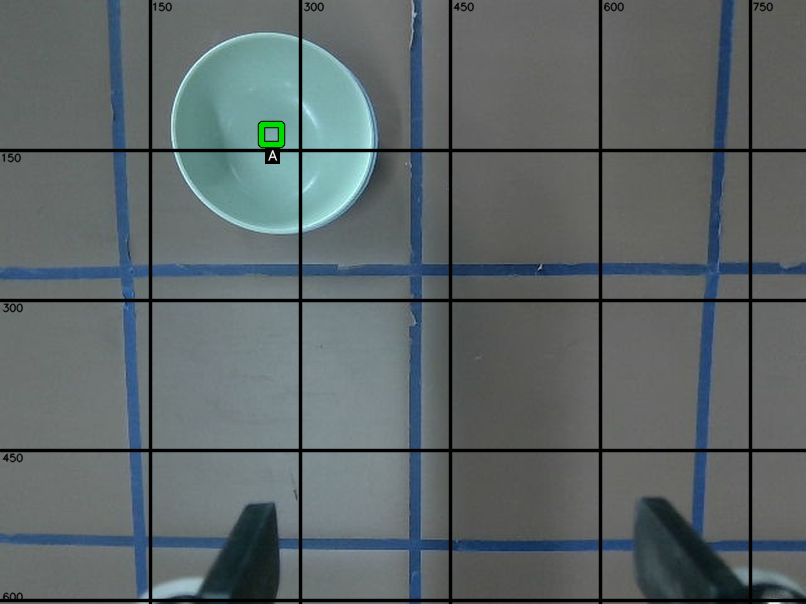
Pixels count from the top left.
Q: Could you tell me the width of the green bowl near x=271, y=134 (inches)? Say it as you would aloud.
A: Six inches
